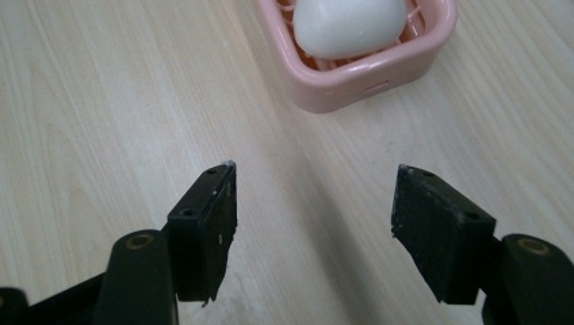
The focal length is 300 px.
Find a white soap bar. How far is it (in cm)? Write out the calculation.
Pixel: (345, 29)
Edge pixels: (294, 29), (401, 29)
Span in pixels = 401 - 294 = 107 px
True span ≈ 4.7 cm
Distance = focal length × true span / span in pixels = 300 × 4.7 / 107 = 13.2 cm
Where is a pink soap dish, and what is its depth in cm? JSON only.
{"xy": [328, 84], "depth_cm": 13.3}
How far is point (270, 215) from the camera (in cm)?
15.9
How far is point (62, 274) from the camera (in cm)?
16.4
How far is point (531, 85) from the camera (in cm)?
15.8
